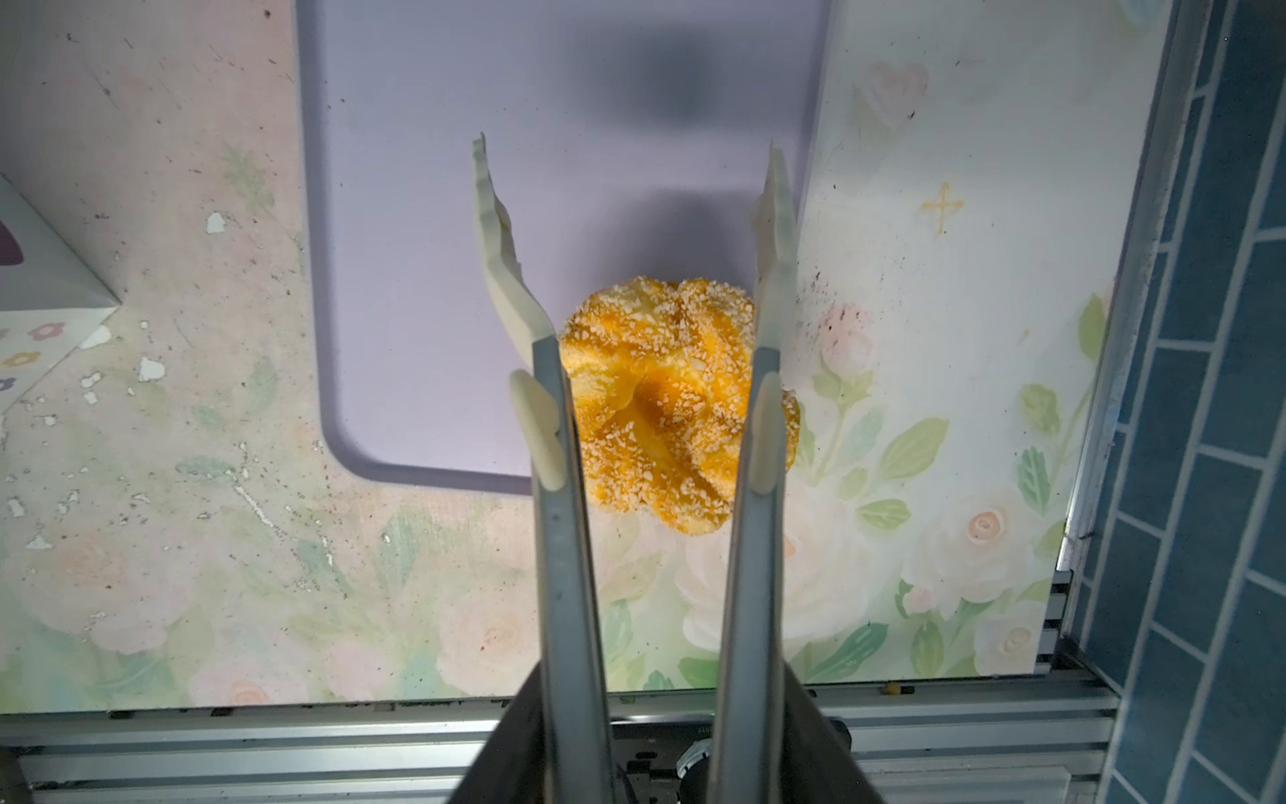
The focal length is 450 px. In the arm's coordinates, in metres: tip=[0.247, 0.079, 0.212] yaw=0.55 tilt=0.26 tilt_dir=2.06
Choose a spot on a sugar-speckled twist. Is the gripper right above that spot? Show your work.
Sugar-speckled twist: at (668, 404)
Going straight down, the gripper lands at: (644, 476)
Offset right in the picture ~ 0.012 m
Offset up in the picture ~ 0.028 m
Picture right, in the arm's axes = (cos(yaw), sin(yaw)) = (cos(0.55), sin(0.55)) = (0.853, 0.523)
Picture up, in the arm's axes = (-sin(yaw), cos(yaw)) = (-0.523, 0.853)
Move = offset right * picture right + offset up * picture up = 0.012 * (0.853, 0.523) + 0.028 * (-0.523, 0.853) = (-0.004, 0.030) m
New position = tip + move = (0.247, 0.079) + (-0.004, 0.030) = (0.243, 0.109) m
Length of the move = sqrt((-0.004)**2 + 0.030**2) = 0.030 m
Lined up (within 0.02 m)? 0.030 >= 0.02, so no
